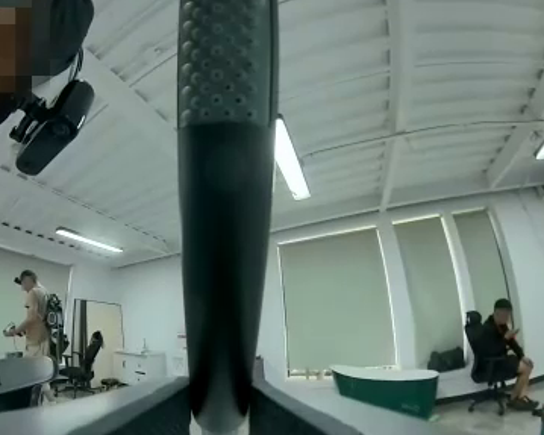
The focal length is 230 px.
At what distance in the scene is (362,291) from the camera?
3281 mm

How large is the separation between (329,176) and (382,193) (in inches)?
31.12

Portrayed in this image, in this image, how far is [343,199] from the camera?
3.570m

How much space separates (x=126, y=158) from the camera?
2.200 m

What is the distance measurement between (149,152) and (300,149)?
1.622m

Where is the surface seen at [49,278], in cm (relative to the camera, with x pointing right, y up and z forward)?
(-459.0, -107.7, 324.3)

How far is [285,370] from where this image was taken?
2.991m

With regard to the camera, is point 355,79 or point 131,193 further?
point 131,193

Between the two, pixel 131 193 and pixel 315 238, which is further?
pixel 315 238

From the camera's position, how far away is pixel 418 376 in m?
2.076

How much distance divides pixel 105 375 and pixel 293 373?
371.6 cm

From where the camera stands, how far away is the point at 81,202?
2.642m

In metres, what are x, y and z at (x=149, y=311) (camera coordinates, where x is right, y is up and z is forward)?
(-2.491, -1.898, 3.970)

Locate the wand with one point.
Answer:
(226, 153)

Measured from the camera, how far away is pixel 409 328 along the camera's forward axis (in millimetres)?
2812

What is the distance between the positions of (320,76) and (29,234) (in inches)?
217.66

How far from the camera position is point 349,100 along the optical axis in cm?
207.7
